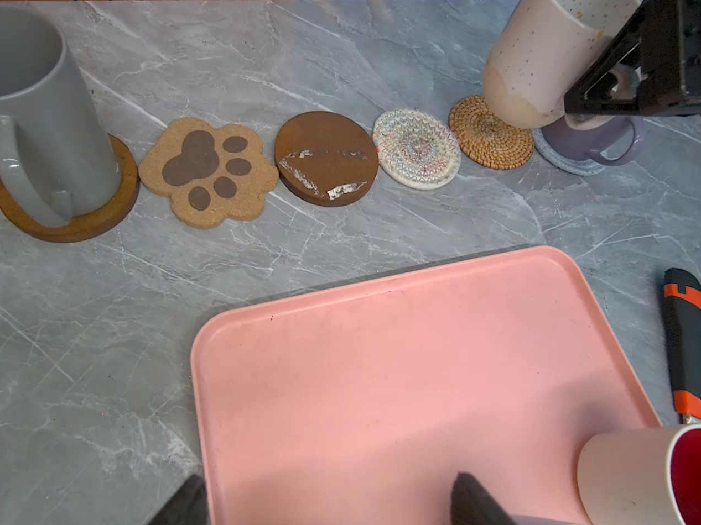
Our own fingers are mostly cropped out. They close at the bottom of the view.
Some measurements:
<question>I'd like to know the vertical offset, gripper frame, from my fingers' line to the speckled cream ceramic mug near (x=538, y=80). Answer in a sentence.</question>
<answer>It's 91 millimeters up.</answer>
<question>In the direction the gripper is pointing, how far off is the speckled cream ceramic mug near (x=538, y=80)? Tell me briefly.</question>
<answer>277 millimeters more.</answer>
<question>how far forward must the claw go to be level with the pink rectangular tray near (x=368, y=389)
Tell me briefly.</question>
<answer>177 millimeters or so.</answer>
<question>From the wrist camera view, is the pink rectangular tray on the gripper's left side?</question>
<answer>no</answer>
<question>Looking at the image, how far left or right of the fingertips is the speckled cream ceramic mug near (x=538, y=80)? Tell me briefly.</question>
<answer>173 millimeters to the right, roughly.</answer>
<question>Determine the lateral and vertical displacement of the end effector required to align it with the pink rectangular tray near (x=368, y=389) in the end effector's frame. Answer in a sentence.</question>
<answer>Move 34 millimeters to the right and 122 millimeters down.</answer>
